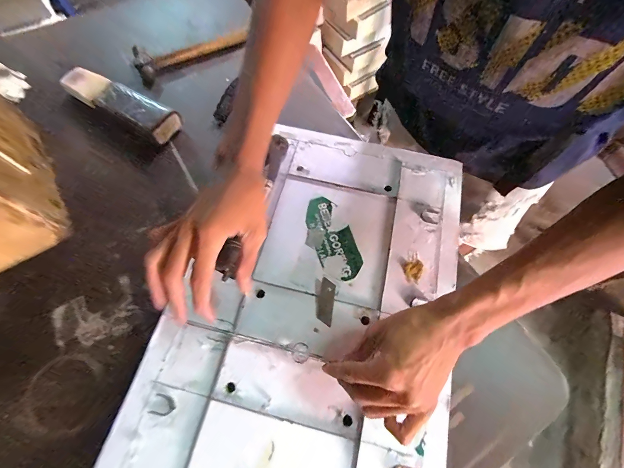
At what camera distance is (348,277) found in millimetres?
370

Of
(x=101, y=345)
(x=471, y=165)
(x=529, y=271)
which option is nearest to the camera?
(x=529, y=271)

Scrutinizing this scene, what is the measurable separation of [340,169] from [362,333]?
22.9cm

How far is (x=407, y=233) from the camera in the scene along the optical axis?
398mm

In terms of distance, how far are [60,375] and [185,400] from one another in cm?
14.4

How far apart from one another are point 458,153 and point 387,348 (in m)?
0.322

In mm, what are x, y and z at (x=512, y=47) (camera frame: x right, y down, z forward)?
(147, -136, 216)

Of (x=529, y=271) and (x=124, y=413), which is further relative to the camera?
(x=124, y=413)

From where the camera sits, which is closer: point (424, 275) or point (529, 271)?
point (529, 271)

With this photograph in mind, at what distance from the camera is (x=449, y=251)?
1.276ft

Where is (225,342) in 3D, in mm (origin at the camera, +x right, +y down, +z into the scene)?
(-99, 124, 340)

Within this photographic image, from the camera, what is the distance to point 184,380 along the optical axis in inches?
12.77

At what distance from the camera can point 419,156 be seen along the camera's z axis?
44.5cm

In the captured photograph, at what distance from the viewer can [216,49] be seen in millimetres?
559

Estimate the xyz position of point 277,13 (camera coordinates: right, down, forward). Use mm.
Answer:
(-36, -231, 311)

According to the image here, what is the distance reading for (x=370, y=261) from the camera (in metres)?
0.380

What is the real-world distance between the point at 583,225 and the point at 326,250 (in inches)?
10.01

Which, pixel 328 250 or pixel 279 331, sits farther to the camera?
pixel 328 250

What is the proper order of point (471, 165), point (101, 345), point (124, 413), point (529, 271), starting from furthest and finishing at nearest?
point (471, 165) > point (101, 345) > point (124, 413) > point (529, 271)

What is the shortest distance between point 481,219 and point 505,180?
0.299ft

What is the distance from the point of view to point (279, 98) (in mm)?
324

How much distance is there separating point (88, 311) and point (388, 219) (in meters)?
0.400

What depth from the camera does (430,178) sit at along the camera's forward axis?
0.433m
